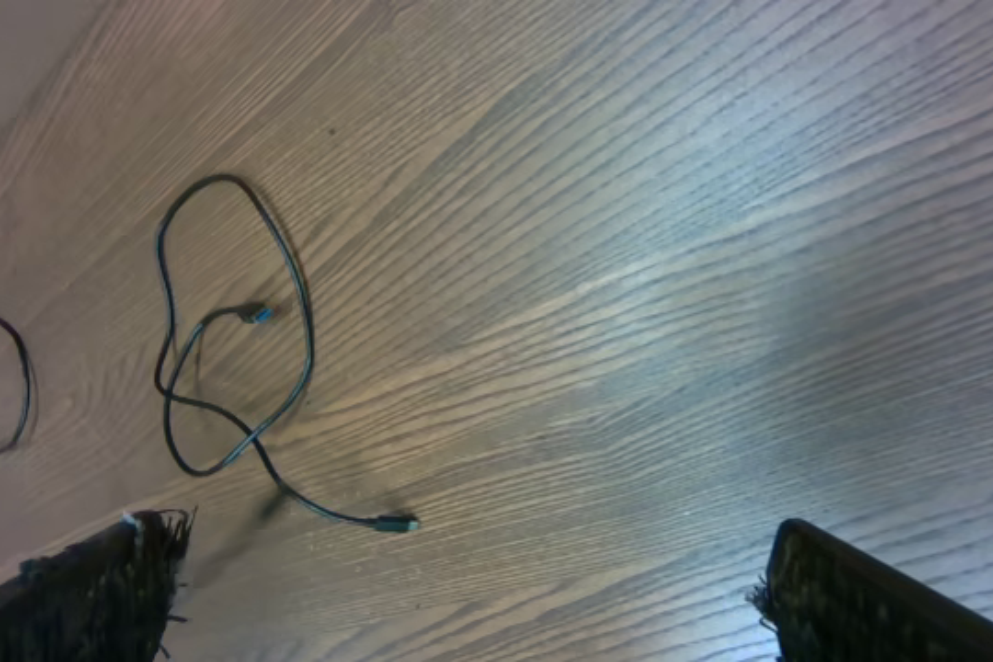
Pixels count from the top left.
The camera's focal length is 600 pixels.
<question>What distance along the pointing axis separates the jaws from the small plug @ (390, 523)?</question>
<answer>25.8 centimeters</answer>
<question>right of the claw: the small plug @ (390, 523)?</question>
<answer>nope</answer>
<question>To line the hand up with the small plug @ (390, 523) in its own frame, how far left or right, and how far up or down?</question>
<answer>left 6.7 centimeters and down 23.3 centimeters</answer>
